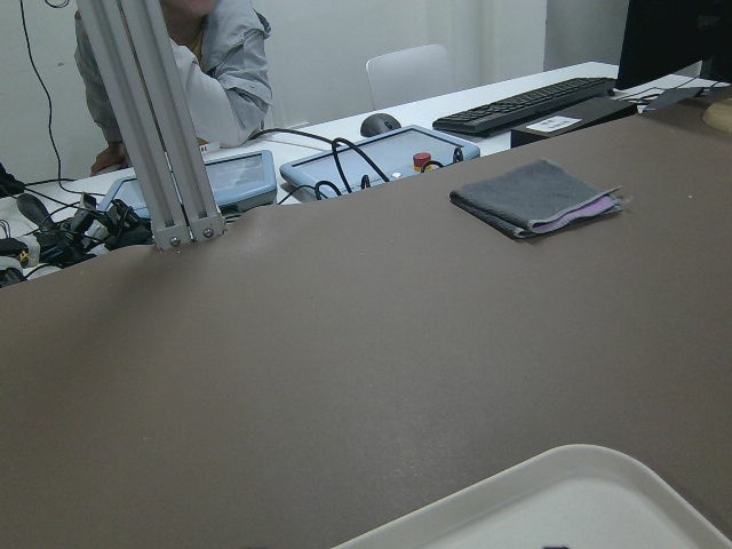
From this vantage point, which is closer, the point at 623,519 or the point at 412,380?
the point at 623,519

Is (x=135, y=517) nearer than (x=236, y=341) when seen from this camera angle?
Yes

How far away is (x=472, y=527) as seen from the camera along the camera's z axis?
245 mm

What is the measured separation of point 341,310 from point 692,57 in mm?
751

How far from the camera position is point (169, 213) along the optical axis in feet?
1.70

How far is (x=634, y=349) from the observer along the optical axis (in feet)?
1.11

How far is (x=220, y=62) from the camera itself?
1189 mm

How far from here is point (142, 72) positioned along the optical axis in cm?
45.7

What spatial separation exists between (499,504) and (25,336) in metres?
0.39

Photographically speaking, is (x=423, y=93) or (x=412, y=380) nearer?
(x=412, y=380)

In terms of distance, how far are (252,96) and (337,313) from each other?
36.05 inches

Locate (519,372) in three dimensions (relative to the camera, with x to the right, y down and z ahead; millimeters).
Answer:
(95, 59, 331)

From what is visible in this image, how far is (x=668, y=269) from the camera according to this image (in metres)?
0.41

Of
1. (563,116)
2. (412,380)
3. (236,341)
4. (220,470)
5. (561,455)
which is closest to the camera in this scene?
(561,455)

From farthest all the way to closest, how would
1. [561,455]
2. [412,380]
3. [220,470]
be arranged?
1. [412,380]
2. [220,470]
3. [561,455]

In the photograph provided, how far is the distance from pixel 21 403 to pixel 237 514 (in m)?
0.20

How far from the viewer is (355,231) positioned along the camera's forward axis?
52.6 cm

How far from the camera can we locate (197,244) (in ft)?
1.76

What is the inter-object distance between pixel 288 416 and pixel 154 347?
13.9cm

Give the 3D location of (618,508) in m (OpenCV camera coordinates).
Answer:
(0.116, 0.106, 0.245)

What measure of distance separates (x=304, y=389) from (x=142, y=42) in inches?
12.77

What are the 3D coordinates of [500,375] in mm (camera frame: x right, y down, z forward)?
(83, 61, 331)

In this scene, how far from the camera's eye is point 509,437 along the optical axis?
29.0 cm
